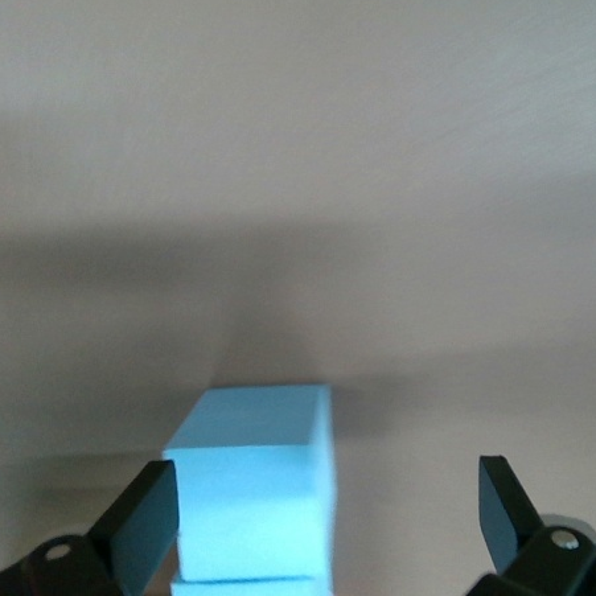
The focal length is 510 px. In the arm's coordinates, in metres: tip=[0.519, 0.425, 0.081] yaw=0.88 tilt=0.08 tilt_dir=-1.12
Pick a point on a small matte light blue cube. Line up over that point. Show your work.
Small matte light blue cube: pixel (251, 449)
Going straight down, the gripper lands at: (344, 370)
Error right in the picture ≈ -0.033 m
Error up in the picture ≈ -0.010 m
Picture right, in the arm's axes = (cos(yaw), sin(yaw)) = (cos(0.88), sin(0.88)) = (0.637, 0.771)
Picture up, in the arm's axes = (-sin(yaw), cos(yaw)) = (-0.771, 0.637)
Move = error right × picture right + error up × picture up = -0.033 × (0.637, 0.771) + (-0.010) × (-0.771, 0.637) = (-0.013, -0.032) m
New position = tip + move = (0.519, 0.425) + (-0.013, -0.032) = (0.506, 0.393) m
Distance to move = √((-0.013)² + (-0.032)²) = 0.035 m
Lined up to begin with (within 0.02 m)? 0.035 ≥ 0.02, so no
